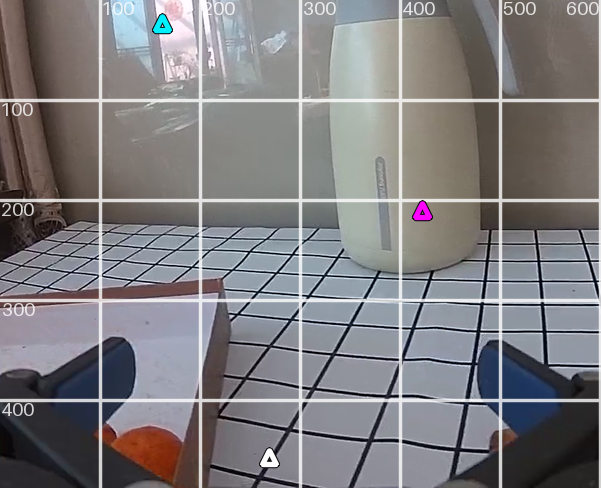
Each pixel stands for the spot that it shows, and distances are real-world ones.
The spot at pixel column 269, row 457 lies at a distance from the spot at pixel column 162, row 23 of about 54.8 cm.
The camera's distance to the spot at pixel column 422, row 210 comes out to 43.2 cm.
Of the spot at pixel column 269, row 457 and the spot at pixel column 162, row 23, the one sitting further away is the spot at pixel column 162, row 23.
